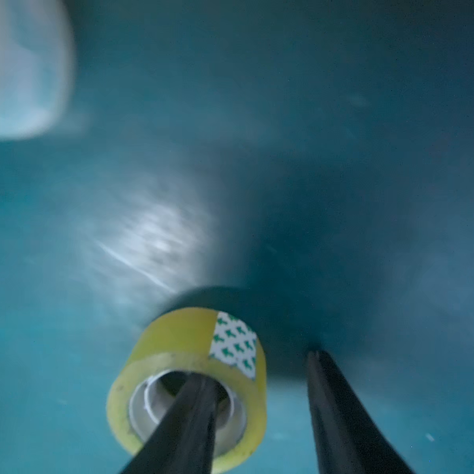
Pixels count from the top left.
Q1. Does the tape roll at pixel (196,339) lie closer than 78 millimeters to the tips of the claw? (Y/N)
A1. Y

